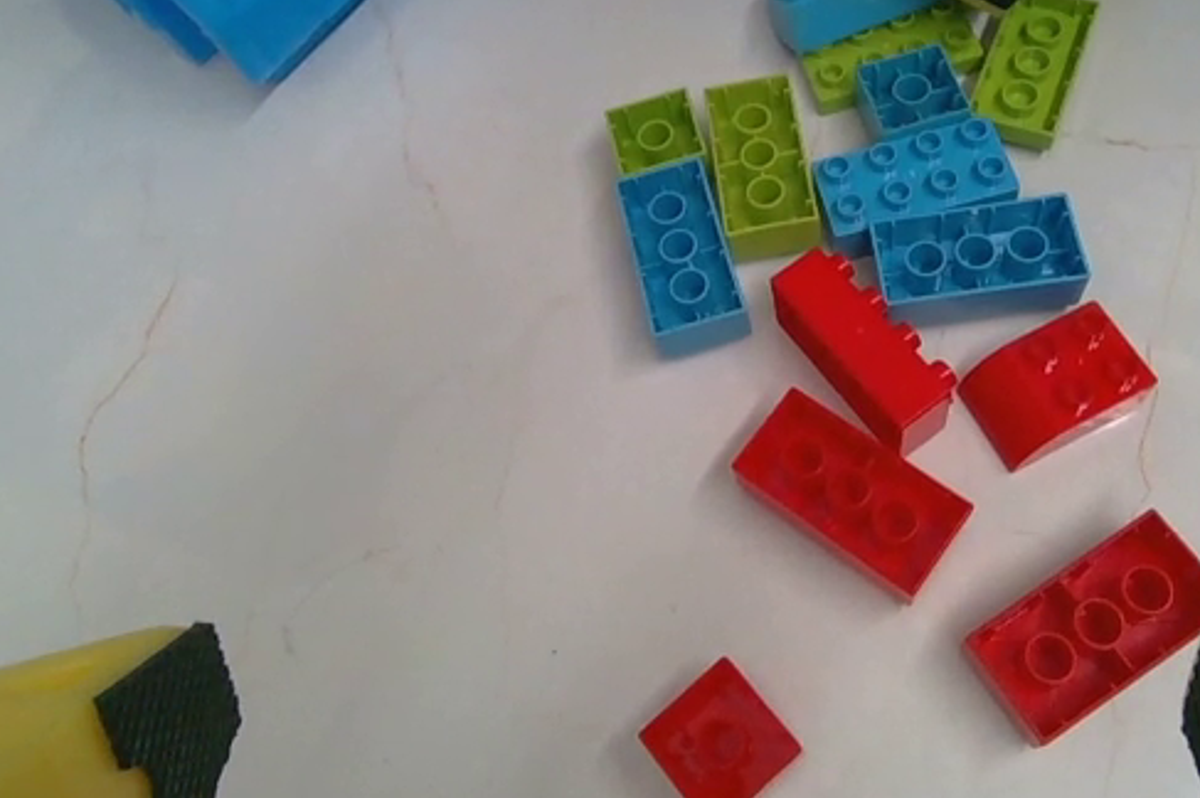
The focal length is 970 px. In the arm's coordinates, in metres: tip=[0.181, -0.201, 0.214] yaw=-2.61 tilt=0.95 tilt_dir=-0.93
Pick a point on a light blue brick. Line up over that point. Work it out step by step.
Light blue brick: pixel (1011, 254)
Where the gripper would land: (819, 777)
Offset right in the image ≈ 0.072 m
Offset up in the image ≈ 0.146 m
Image right, in the arm's axes = (cos(yaw), sin(yaw)) = (cos(-2.61), sin(-2.61)) = (-0.862, -0.507)
Image up, in the arm's axes = (-sin(yaw), cos(yaw)) = (0.507, -0.862)
Move = offset right * image right + offset up * image up = 0.072 * (-0.862, -0.507) + 0.146 * (0.507, -0.862) = (0.012, -0.162) m
Goal = tip + move = (0.181, -0.201) + (0.012, -0.162) = (0.193, -0.363) m
Distance to move = sqrt(0.012^2 + (-0.162)^2) = 0.162 m
Lined up to begin with (within 0.02 m)? 0.162 >= 0.02, so no
